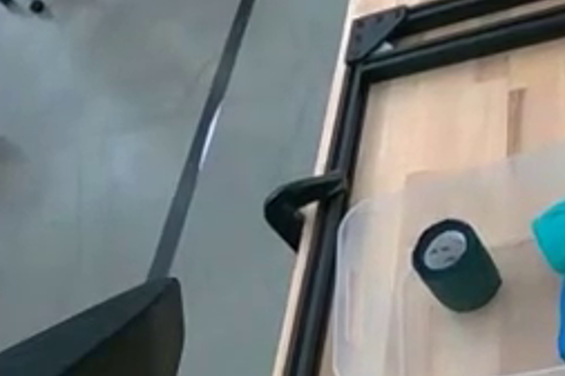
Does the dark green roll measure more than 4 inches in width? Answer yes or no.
No.

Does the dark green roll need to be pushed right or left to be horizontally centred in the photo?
Left.

